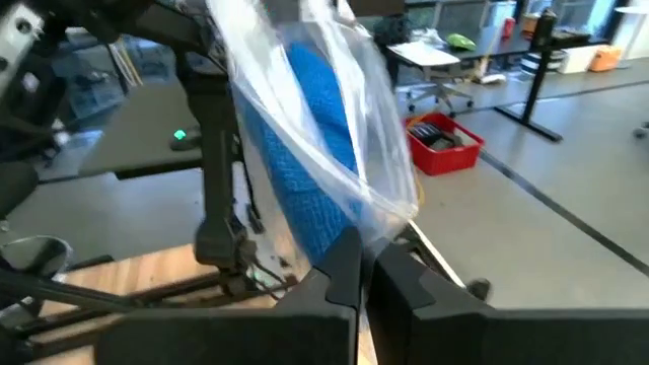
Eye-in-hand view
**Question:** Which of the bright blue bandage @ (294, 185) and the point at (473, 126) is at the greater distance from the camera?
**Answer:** point at (473, 126)

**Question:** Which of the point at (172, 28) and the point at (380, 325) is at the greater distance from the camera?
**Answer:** point at (172, 28)

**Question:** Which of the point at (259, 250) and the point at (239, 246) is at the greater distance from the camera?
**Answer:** point at (259, 250)

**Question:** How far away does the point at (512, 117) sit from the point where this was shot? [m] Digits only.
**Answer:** 3.196

